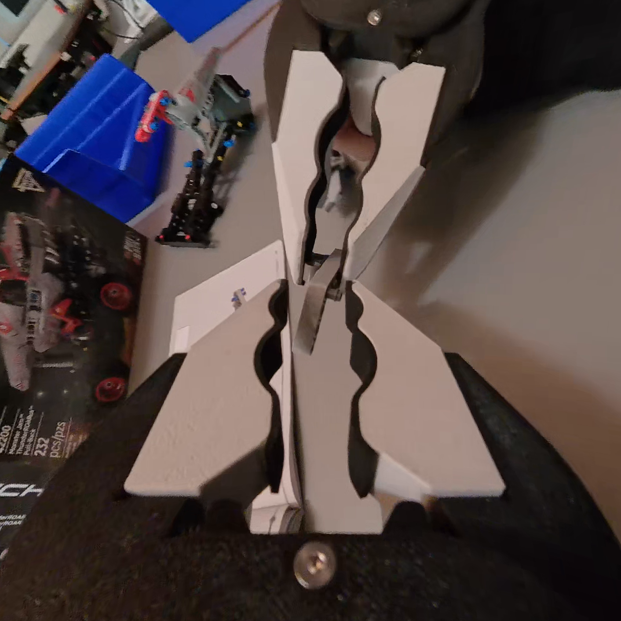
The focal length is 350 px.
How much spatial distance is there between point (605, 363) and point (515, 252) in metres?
0.07

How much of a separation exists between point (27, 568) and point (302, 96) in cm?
17.5

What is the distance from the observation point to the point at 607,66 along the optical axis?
0.640 ft

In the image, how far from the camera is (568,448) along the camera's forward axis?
13.7 cm

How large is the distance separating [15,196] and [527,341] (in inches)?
15.86

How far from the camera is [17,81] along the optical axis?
11.939 feet

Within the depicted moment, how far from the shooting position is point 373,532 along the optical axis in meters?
0.17

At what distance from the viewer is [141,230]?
0.45 m

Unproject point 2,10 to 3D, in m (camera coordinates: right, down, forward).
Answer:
(-4.194, -4.081, 5.108)

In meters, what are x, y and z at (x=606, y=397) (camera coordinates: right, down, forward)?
(0.119, 0.035, 0.137)

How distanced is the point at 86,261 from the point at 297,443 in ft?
0.92

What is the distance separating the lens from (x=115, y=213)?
47.4 centimetres

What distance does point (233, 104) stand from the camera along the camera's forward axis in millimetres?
370

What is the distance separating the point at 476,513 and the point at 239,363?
61 millimetres

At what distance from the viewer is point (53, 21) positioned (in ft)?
16.41

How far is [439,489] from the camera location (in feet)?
0.20

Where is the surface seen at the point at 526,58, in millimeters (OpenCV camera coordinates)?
(126, -145, 208)

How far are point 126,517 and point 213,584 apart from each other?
0.069 feet
